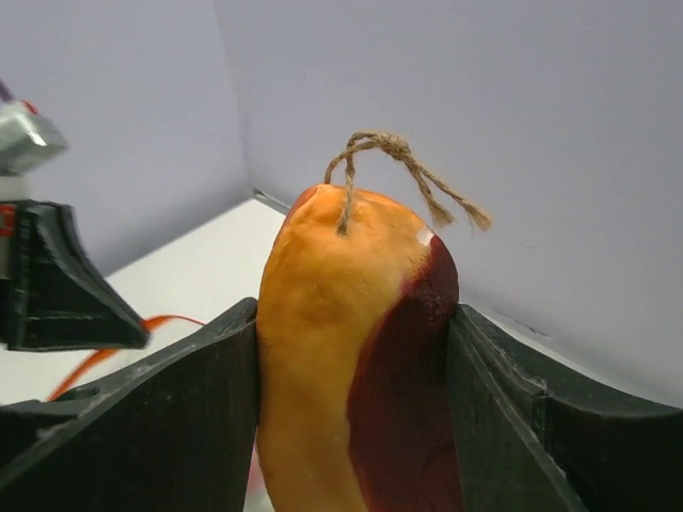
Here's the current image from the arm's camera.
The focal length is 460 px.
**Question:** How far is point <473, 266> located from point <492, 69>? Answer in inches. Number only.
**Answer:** 12.3

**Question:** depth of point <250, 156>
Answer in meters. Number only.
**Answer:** 1.022

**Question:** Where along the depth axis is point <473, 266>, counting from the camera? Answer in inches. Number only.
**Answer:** 29.1

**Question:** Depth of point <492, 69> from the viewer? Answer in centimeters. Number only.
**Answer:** 54.5

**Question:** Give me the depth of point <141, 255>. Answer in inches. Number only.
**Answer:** 36.8

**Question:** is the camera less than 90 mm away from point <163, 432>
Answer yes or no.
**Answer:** yes

